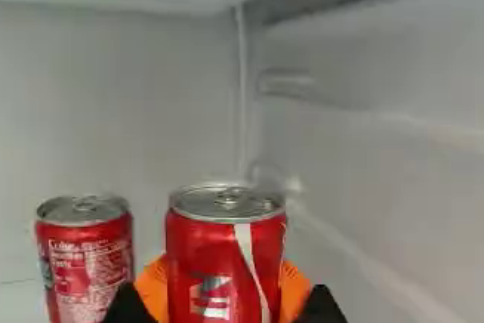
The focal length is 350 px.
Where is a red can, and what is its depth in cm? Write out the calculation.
Pixel: (242, 251)
Edges: (167, 296), (279, 296)
Size in pixels = 279 - 167 = 112 px
Real size ≈ 5.0 cm
Depth = focal length * real size / size in pixels = 350 * 5.0 / 112 = 15.6 cm
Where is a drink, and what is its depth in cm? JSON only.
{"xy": [85, 231], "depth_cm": 20.1}
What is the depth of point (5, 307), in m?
0.333
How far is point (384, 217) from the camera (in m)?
0.200
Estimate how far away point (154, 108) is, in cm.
33.2
